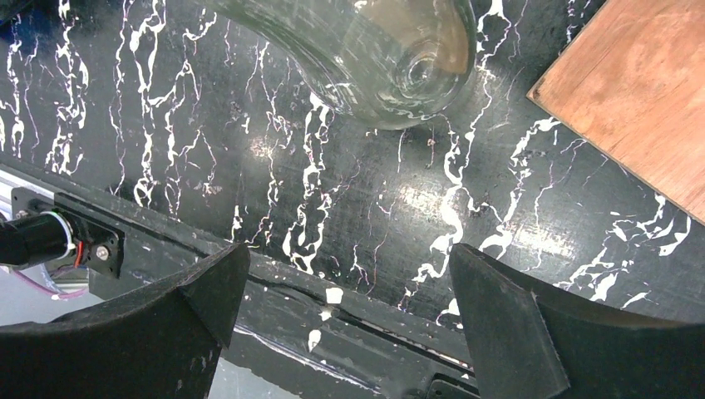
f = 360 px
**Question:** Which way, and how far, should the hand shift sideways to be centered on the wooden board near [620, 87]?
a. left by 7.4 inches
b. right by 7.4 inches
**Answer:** b. right by 7.4 inches

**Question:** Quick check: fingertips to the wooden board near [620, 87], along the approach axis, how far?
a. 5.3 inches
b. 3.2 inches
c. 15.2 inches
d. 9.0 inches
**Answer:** a. 5.3 inches

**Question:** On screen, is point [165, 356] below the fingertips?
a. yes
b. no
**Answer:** a. yes

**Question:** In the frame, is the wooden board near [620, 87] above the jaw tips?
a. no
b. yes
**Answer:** b. yes

